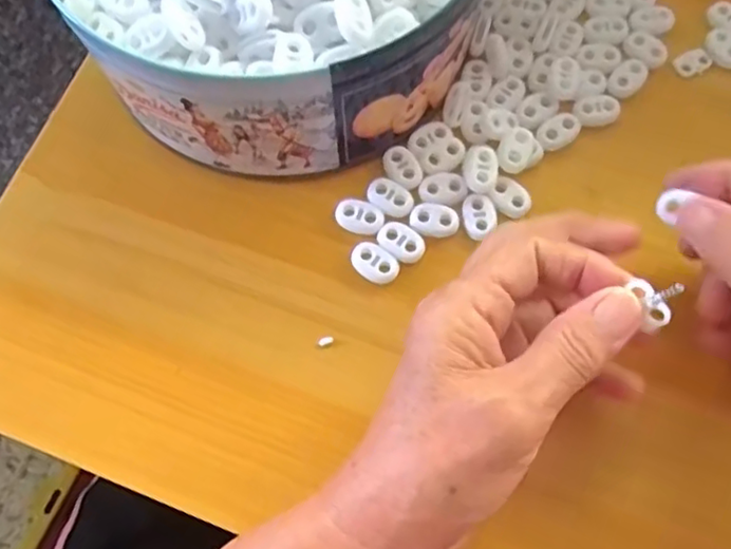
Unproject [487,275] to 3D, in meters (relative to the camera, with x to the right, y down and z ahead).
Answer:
(0.044, 0.000, 0.239)

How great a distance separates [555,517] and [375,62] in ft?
0.65

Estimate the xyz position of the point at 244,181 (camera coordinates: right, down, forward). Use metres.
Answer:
(-0.058, -0.044, 0.317)

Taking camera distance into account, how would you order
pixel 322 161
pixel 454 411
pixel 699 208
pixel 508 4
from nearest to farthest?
pixel 454 411
pixel 699 208
pixel 322 161
pixel 508 4

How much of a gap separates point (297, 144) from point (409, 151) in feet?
0.19

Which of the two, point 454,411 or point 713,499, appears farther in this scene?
point 713,499

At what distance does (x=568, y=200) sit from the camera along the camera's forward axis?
0.31 meters

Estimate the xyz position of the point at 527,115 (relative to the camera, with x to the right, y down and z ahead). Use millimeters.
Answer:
(79, -77, 323)

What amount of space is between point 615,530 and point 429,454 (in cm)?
11.1

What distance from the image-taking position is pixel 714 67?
0.34m

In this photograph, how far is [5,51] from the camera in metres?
0.99

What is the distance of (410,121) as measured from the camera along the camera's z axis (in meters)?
0.31

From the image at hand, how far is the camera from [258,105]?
265 mm

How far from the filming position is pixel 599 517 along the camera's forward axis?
0.27m

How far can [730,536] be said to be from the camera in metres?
0.27

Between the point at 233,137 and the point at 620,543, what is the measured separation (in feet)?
0.76

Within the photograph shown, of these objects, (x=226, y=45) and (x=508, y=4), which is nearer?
(x=226, y=45)

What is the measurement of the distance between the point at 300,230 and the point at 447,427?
0.13 meters

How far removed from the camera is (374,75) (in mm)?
267

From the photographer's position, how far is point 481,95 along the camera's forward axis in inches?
12.84

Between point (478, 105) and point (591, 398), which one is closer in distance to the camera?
point (591, 398)

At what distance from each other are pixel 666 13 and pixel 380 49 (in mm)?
176

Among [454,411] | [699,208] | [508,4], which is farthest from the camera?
[508,4]
